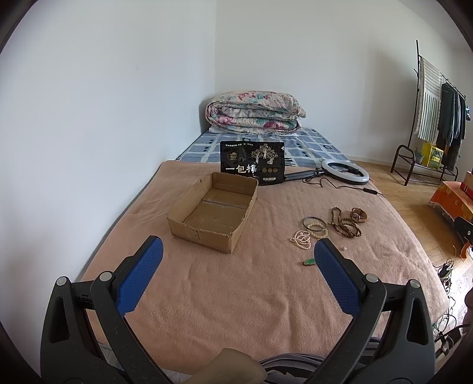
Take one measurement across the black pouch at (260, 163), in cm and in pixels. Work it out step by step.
Physical span ≈ 23.2 cm
Endpoints: (220, 162), (285, 164)
Span in pixels = √((285 − 220)² + (164 − 162)²) = 65 px
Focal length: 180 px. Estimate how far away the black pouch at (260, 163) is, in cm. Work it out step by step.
Depth = focal length × physical span ÷ span in pixels = 180 × 23.2 ÷ 65 = 64.2 cm
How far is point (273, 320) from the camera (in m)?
0.248
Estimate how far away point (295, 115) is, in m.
1.212
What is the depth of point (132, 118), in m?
0.512
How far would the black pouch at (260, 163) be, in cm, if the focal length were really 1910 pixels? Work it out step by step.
Depth = focal length × physical span ÷ span in pixels = 1910 × 23.2 ÷ 65 = 681.7 cm
